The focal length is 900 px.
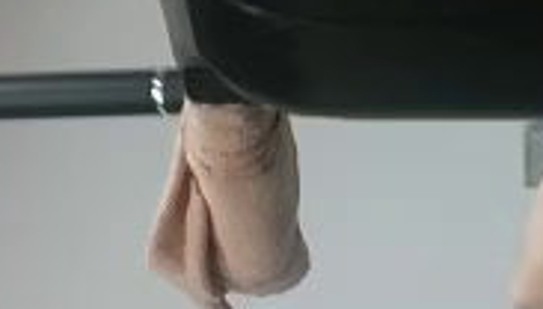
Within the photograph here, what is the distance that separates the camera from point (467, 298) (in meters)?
1.139

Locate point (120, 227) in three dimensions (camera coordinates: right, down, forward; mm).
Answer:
(-232, 113, 1420)

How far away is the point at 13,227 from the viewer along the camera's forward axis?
58.13 inches

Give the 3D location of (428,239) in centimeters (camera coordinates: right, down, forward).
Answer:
(21.4, 11.5, 121.0)

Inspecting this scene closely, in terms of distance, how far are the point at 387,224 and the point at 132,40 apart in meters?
0.615

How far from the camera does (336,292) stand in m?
1.214

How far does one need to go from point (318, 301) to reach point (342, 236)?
10.4 centimetres

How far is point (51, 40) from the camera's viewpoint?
1.660 m

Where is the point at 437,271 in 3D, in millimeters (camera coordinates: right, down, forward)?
(220, 156, 1176)

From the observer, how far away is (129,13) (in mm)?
1664

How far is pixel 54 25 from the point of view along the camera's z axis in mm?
1688

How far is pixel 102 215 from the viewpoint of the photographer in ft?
4.739

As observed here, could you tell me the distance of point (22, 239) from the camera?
1455mm

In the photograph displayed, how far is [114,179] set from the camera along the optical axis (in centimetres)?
148.4
